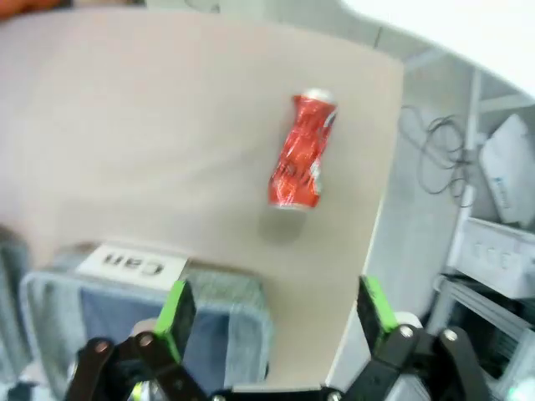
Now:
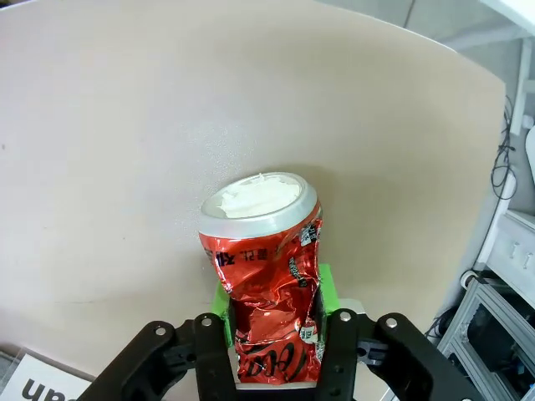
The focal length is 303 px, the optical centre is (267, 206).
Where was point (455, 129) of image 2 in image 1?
[375, 82]
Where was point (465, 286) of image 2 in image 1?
[438, 288]
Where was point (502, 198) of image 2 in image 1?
[463, 206]
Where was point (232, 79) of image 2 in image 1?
[280, 60]
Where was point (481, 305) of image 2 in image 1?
[457, 303]
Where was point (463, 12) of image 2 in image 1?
[417, 50]
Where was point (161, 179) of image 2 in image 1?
[246, 99]
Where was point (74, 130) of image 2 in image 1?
[200, 76]
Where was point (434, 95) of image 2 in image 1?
[364, 68]
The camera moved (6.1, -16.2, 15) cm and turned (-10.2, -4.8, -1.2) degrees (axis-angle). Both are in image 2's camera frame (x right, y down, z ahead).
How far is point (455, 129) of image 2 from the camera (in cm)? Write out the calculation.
Match in image 1: (375, 82)
Lens distortion: too large to triangulate
Depth ~ 13.7 cm
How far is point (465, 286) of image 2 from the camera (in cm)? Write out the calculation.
Match in image 1: (438, 288)
Lens distortion: too large to triangulate
Depth ~ 114.8 cm
